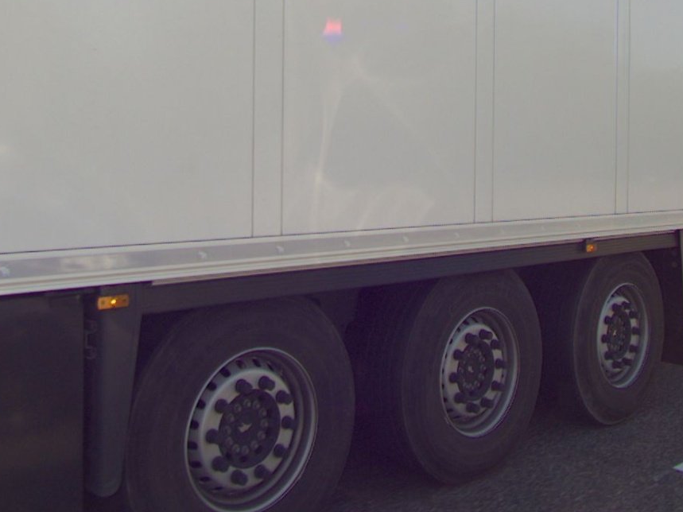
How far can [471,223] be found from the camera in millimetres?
3379

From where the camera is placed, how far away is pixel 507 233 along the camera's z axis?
12.5 feet

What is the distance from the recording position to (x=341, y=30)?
9.81ft

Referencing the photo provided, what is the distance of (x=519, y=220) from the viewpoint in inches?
142

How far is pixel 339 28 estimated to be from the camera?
2975 mm

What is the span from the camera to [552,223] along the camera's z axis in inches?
151

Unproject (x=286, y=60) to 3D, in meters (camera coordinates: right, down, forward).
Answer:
(-0.20, -0.68, 2.79)

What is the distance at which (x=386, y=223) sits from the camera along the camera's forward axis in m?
3.16

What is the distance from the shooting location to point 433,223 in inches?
132

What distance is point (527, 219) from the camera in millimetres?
3636
